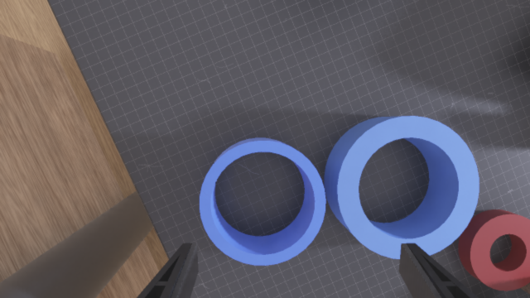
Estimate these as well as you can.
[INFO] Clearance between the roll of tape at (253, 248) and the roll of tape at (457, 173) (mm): 9 millimeters
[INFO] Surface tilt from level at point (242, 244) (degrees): 90°
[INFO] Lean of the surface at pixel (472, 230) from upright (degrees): 1°
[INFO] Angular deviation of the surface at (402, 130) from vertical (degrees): 90°
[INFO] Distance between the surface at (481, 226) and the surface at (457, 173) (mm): 69 millimeters
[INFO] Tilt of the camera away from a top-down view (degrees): 5°
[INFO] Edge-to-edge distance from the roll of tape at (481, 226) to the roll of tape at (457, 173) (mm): 29 millimeters
